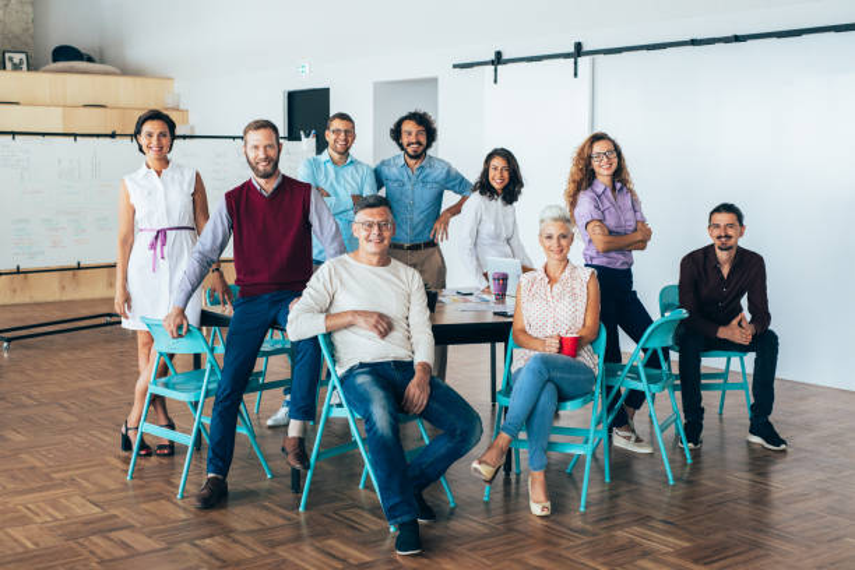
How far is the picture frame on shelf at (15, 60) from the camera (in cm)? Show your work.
Opposite edges: (2, 60), (29, 60)
Real span: about 36.2 cm
Span in pixels = 29 - 2 = 27 px
Focal length: about 1010 px
Distance from the camera = focal length * real span / span in pixels = 1010 * 36.2 / 27 = 1354.1 cm
